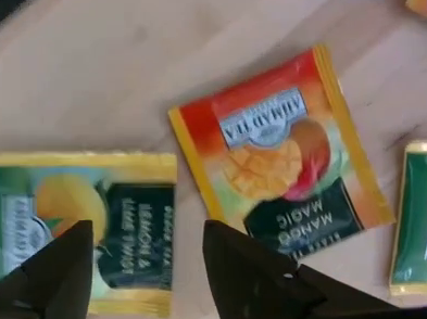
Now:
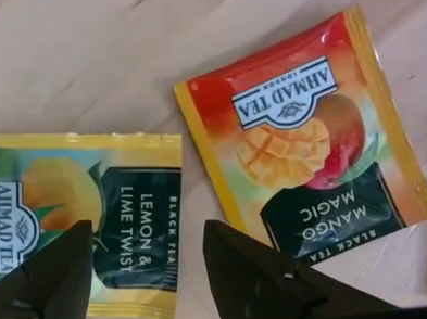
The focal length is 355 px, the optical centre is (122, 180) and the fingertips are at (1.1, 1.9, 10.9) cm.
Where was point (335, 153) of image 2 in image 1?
[306, 169]
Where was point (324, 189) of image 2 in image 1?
[297, 200]
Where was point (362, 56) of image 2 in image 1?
[328, 86]
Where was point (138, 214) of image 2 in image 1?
[138, 223]
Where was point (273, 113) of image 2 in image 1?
[253, 135]
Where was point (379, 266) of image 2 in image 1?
[343, 264]
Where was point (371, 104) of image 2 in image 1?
[335, 127]
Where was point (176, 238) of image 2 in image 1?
[170, 244]
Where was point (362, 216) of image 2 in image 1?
[328, 222]
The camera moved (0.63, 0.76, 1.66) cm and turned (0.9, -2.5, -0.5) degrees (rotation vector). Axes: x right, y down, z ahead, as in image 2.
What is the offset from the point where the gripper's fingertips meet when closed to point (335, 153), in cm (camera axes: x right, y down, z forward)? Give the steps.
Same point in image 1: (306, 169)
Lens distortion: small
Without the rotation = (306, 169) rotated by (-0.9, 2.5, 0.5) degrees = (326, 176)
Parallax in y = 176 − 153 = 23 px
Pixels from centre = 176 − 180 = -4 px
Depth = (focal length × move down − pixels from centre × move ahead) / parallax = (355 × 0.76 − (-4) × 1.66) / 23 = (269.8 − (-6.64)) / 23 = 276.44 / 23 = 12.0 cm
Right of the camera = (x − centre x) × depth / focal length = (335 − 122) × 12.0 / 355 = 7.2 cm
Down from the camera = (y − centre y) × depth / focal length = (153 − 180) × 12.0 / 355 = -0.9 cm
From the fingertips = (right, down, depth) − fingertips = (7.2, -0.9, 12.0) − (1.1, 1.9, 10.9) = (6.1, -2.8, 1.1) cm
Is that point where the fingertips would close? no
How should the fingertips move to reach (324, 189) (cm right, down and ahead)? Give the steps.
Same point in image 1: (297, 200)
Lens distortion: small
Without the rotation = (297, 200) rotated by (-0.9, 2.5, 0.5) degrees = (317, 208)
Parallax in y = 208 − 189 = 19 px
Pixels from centre = 208 − 180 = 28 px
Depth = (focal length × move down − pixels from centre × move ahead) / parallax = (355 × 0.76 − 28 × 1.66) / 19 = (269.8 − 46.48) / 19 = 223.32 / 19 = 11.8 cm
Right of the camera = (x − centre x) × depth / focal length = (324 − 122) × 11.8 / 355 = 6.7 cm
Down from the camera = (y − centre y) × depth / focal length = (189 − 180) × 11.8 / 355 = 0.3 cm
From the fingertips = (right, down, depth) − fingertips = (6.7, 0.3, 11.8) − (1.1, 1.9, 10.9) = (5.6, -1.6, 0.9) cm
Is that point where the fingertips would close? no
